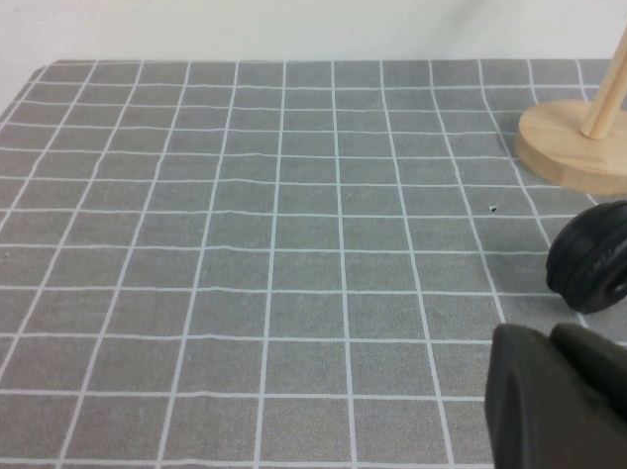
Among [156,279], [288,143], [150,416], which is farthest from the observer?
[288,143]

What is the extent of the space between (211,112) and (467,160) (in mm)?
237

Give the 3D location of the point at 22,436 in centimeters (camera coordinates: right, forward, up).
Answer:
(-14.5, 29.9, -10.1)

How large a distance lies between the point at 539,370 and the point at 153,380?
27.0 cm

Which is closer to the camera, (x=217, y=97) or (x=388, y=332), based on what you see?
(x=388, y=332)

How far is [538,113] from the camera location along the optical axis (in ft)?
1.698

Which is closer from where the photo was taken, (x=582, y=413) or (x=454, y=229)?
(x=582, y=413)

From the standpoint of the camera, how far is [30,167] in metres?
0.487

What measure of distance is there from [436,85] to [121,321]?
1.265ft

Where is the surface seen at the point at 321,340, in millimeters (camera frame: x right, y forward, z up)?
(5, 349, -62)

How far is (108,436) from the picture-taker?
299 mm

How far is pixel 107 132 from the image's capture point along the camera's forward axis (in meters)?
0.531

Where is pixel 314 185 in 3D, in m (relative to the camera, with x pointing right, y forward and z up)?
(0.001, 0.471, 0.039)

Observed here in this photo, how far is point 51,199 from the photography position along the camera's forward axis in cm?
45.3

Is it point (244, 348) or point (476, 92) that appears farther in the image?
point (476, 92)

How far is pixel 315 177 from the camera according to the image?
0.479m

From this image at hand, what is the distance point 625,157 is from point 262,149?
28.6 cm

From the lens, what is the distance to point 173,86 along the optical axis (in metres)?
0.600

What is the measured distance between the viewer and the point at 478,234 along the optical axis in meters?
0.425

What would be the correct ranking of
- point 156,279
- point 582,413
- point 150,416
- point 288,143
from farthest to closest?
point 288,143, point 156,279, point 150,416, point 582,413

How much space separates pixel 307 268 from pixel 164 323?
98 millimetres

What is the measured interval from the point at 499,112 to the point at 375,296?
10.71 inches

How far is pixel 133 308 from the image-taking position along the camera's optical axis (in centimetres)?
36.7
